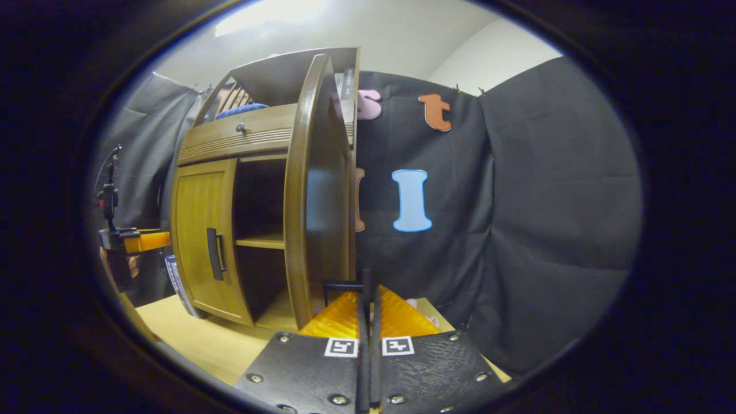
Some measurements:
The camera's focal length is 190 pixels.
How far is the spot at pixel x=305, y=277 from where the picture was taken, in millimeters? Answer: around 118 mm
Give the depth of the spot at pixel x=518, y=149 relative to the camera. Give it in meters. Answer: around 0.622 m
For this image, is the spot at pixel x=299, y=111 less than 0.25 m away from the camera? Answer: yes
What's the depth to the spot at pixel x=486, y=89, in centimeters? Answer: around 78.9 cm
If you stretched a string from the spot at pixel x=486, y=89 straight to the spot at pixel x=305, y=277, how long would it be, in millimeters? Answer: around 1466 mm
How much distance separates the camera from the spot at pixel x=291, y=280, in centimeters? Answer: around 11.7 cm
